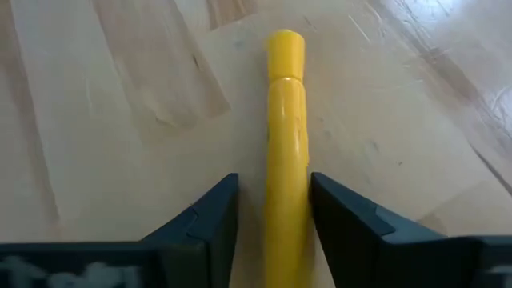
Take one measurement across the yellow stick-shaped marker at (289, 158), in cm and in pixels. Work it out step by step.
Actual size ≈ 1.6 cm
Opposite edges: (266, 158), (308, 158)
Size in the image = 308 - 266 = 42 px
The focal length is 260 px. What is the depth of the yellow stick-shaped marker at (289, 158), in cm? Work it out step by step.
Distance from the camera = focal length · actual size / size in the image = 260 · 1.6 / 42 = 9.9 cm
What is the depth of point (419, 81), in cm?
12.2
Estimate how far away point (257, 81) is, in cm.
12.4
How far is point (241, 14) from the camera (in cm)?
13.7
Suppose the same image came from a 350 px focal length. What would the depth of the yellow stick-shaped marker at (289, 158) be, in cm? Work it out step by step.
Distance from the camera = focal length · actual size / size in the image = 350 · 1.6 / 42 = 13.3 cm
